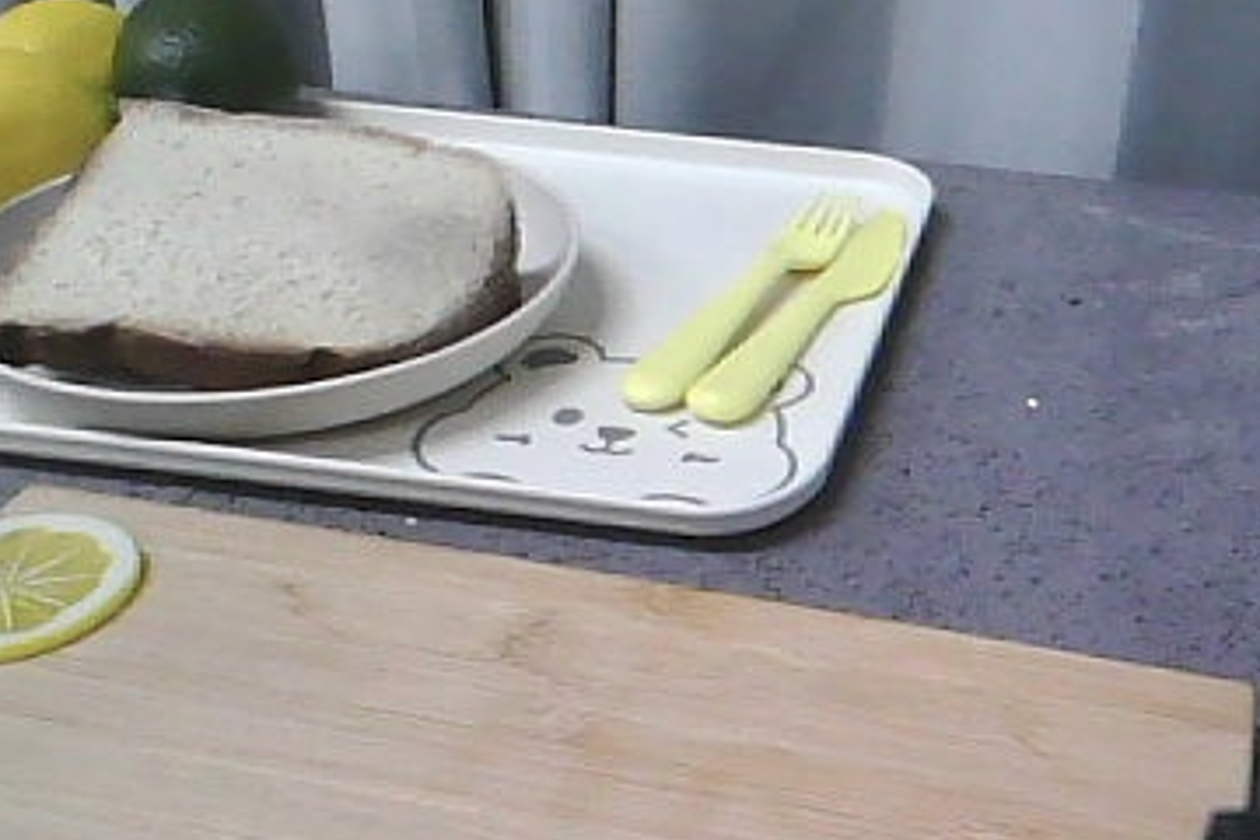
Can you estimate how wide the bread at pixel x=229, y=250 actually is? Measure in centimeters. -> 14.0 cm wide.
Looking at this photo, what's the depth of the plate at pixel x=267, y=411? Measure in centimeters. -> That's 48.7 cm.
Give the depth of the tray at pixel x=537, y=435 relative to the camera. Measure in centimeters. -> 51.7 cm from the camera.
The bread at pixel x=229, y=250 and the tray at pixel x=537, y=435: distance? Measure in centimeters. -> Just about 10.5 cm.
